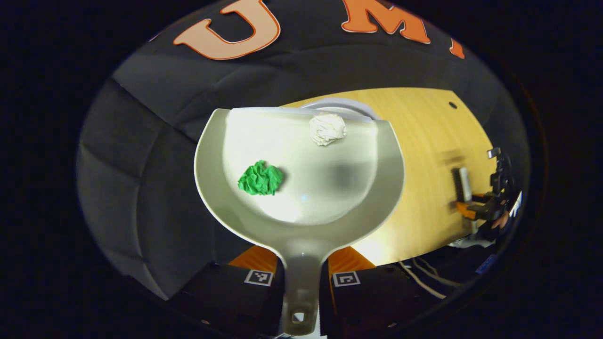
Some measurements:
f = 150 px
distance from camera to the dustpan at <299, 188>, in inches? Roughly 6.0in
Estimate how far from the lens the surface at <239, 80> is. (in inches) Roughly 10.0in
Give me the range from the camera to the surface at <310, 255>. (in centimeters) Roughly 9.5cm
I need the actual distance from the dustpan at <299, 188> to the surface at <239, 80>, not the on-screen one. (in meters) Roughly 0.300m
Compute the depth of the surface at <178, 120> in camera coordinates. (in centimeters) Roughly 29.2cm
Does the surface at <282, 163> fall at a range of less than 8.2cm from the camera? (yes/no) No
